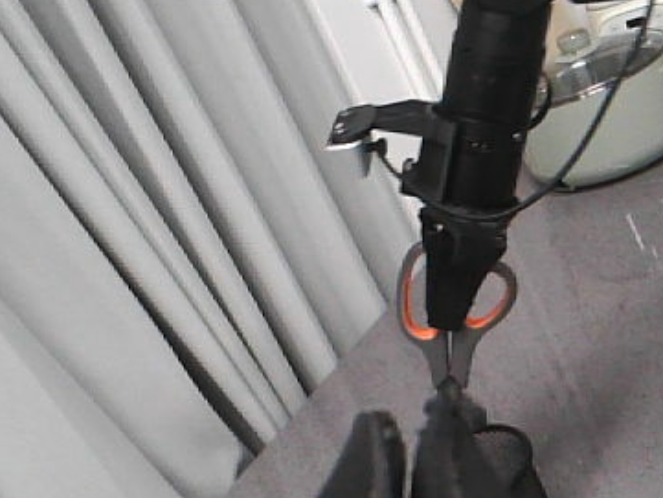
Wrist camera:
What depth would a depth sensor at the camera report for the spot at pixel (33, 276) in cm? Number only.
84.3
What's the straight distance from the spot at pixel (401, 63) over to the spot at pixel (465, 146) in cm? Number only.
77.8
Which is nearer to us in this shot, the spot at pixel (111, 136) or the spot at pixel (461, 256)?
spot at pixel (461, 256)
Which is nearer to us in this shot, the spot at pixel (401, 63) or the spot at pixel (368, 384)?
spot at pixel (368, 384)
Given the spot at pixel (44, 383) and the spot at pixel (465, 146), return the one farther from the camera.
spot at pixel (44, 383)
